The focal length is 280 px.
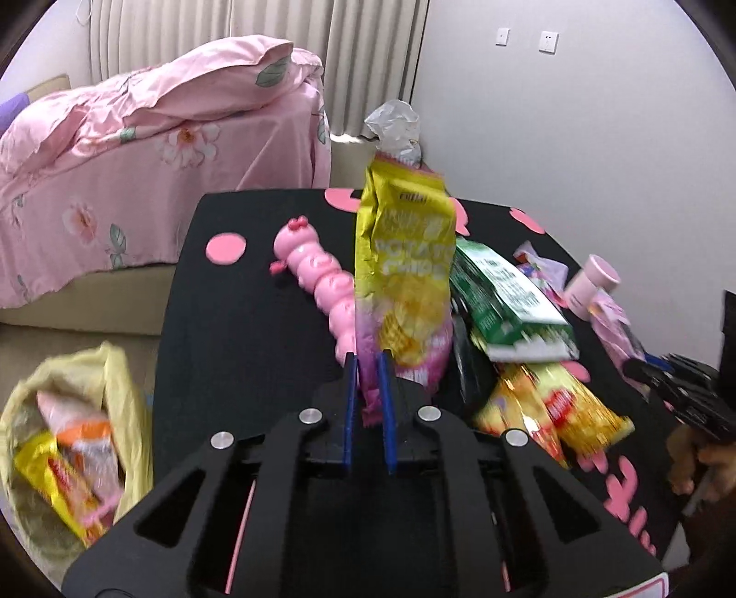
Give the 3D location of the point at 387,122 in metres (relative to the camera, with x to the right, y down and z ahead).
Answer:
(0.137, -1.045, 1.498)

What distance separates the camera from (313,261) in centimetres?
20.5

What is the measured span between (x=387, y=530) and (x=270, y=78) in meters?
0.453

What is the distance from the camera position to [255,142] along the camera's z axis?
13.86 inches

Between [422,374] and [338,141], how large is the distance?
213.2 centimetres

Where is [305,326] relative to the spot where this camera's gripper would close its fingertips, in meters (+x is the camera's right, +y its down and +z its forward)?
(-0.041, -0.012, 0.062)

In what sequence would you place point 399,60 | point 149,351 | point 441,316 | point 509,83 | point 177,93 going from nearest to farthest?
point 441,316, point 177,93, point 149,351, point 509,83, point 399,60

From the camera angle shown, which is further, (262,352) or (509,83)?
(509,83)

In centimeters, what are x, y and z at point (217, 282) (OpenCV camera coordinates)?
(-11.8, -0.9, 20.5)

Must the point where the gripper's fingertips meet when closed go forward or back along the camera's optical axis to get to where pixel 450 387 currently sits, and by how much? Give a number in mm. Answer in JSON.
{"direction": "forward", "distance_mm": 46}

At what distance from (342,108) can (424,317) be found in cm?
218.2

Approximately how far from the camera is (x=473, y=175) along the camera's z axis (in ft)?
3.812

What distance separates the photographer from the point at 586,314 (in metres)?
0.261

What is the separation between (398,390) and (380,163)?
9.5cm

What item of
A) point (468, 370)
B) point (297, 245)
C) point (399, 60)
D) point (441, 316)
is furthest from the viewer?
point (399, 60)

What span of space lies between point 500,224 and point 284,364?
1.228 feet

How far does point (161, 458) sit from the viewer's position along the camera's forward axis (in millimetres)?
106

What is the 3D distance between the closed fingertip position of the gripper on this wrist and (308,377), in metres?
0.051

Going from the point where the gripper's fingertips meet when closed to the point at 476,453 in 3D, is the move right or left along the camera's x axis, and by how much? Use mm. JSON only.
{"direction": "right", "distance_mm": 28}

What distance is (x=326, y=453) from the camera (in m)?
0.064

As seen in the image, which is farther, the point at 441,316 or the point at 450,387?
the point at 450,387

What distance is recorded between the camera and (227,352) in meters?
0.166

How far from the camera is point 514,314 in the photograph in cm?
16.1

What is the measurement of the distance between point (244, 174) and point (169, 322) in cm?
29.7

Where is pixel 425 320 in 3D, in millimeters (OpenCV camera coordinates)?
(30, 13, 137)

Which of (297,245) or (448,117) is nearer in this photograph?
(297,245)

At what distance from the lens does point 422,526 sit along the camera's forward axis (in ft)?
0.363
